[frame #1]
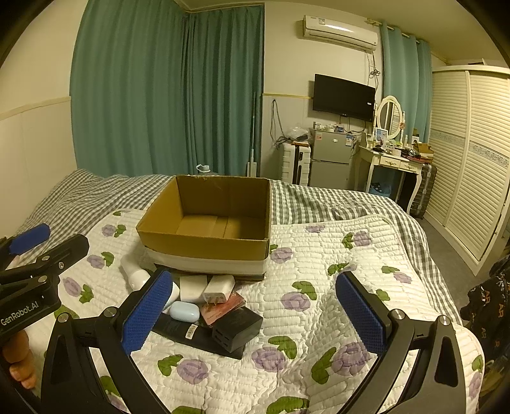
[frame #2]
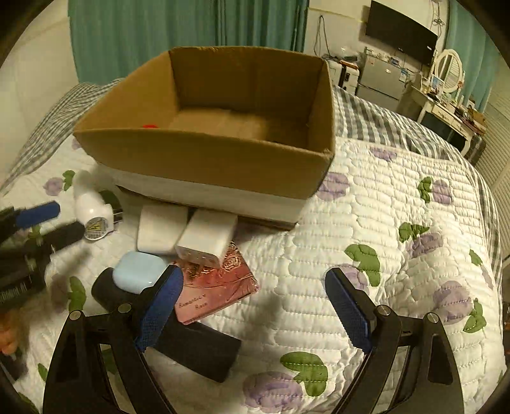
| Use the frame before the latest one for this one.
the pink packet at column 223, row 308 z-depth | 10.6 inches |
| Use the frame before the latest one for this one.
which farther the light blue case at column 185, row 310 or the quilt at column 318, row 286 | The quilt |
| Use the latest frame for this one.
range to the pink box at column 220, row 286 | 5.5 inches |
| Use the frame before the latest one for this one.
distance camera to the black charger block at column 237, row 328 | 8.6 inches |
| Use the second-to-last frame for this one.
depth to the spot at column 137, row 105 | 46.4 inches |
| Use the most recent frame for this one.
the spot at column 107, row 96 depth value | 5.2 inches |
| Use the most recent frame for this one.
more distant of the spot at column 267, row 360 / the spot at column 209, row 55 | The spot at column 209, row 55 |
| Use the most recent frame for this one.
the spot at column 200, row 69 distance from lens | 8.3 inches |
